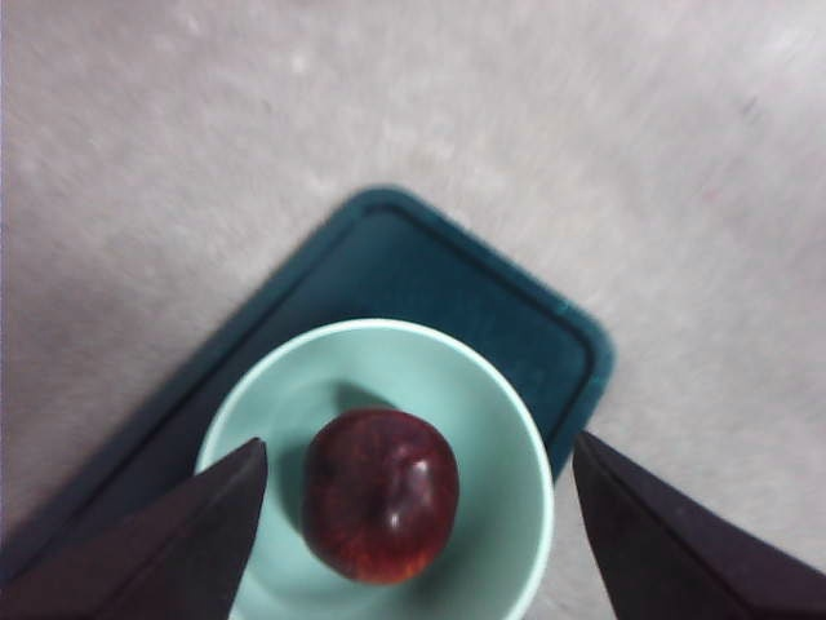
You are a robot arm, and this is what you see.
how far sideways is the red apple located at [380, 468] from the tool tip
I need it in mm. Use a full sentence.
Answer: To line the gripper up with the red apple located at [380, 468], it needs to move 16 mm to the left.
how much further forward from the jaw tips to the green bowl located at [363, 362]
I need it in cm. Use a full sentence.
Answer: Moving straight along its axis, the tool tip reaches the level of the green bowl located at [363, 362] after 11.7 cm.
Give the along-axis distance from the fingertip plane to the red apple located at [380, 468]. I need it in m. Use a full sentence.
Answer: Projected onto the approach axis, the distance from the fingertips to the red apple located at [380, 468] comes to 0.064 m.
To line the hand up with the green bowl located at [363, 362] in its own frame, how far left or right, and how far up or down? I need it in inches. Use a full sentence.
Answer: Aligning the claw with the green bowl located at [363, 362] in the tool frame takes 1.0 in to the left and 1.4 in down.
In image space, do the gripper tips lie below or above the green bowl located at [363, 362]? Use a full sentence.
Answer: The gripper tips appear below the green bowl located at [363, 362] in the photo.
